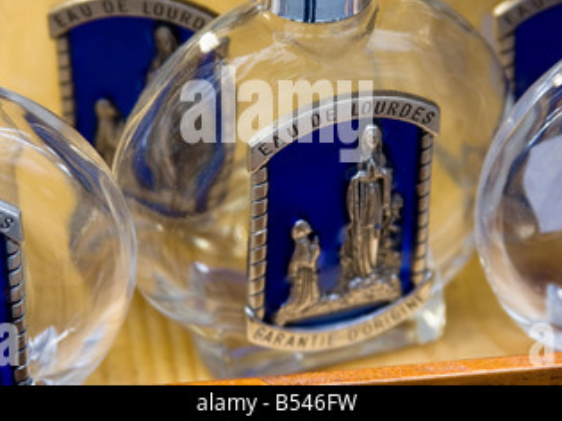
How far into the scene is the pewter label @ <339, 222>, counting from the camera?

approximately 48.5 cm

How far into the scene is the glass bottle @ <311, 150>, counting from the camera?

approximately 47.7 cm

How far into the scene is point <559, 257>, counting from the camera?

approximately 48.7 cm

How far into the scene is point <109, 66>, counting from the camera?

approximately 51.5 cm

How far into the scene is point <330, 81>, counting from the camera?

approximately 47.7 cm

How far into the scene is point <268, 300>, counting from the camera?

approximately 49.2 cm

